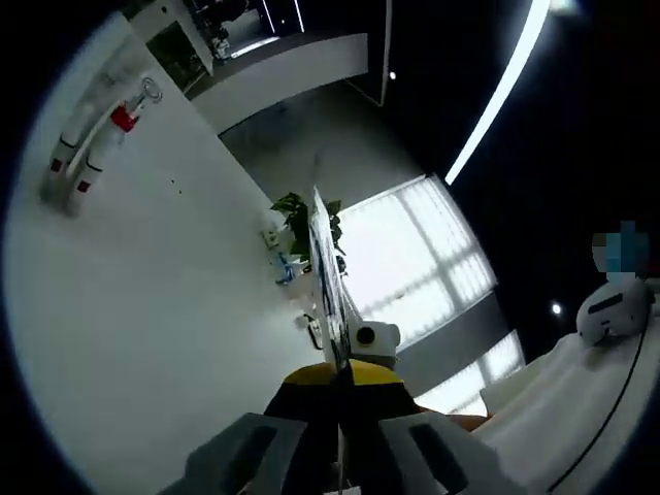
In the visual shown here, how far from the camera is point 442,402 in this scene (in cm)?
201.3

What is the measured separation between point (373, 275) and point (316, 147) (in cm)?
182.1

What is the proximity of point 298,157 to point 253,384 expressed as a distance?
9.152ft

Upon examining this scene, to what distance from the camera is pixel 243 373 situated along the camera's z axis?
1.094 ft

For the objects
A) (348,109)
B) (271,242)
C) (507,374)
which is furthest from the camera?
(348,109)

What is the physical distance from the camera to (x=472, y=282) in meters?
2.293

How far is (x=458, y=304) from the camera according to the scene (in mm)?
2252

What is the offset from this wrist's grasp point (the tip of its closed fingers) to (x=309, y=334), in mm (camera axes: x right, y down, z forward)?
(-121, 248, 730)

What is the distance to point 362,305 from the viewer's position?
2.293 metres

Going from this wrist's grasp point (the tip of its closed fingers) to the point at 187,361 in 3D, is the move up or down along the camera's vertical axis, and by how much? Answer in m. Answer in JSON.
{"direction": "down", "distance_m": 0.087}

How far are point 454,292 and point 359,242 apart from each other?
1261mm

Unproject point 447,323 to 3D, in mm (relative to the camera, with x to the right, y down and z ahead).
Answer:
(1225, 706, 2217)

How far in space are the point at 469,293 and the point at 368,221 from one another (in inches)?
59.21

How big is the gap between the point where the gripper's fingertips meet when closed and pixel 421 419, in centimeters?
7.6

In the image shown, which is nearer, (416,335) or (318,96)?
(416,335)

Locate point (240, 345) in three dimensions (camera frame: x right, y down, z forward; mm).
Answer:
(-196, 166, 376)

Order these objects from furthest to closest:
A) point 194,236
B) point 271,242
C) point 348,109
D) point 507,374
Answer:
point 348,109
point 507,374
point 271,242
point 194,236

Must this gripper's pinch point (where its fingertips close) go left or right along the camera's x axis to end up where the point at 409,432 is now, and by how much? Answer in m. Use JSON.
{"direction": "right", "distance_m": 0.024}

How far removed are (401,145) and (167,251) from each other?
3.030m

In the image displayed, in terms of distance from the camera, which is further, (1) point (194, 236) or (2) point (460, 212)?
(2) point (460, 212)

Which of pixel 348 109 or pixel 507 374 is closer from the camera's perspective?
pixel 507 374

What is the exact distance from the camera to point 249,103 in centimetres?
189.8

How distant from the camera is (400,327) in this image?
2232mm

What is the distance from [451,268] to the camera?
2.333 m

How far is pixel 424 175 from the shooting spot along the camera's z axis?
2.532 metres

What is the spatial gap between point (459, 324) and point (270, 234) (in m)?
2.297

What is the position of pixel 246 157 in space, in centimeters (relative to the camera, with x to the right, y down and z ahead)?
(-131.0, -146.9, 261.9)
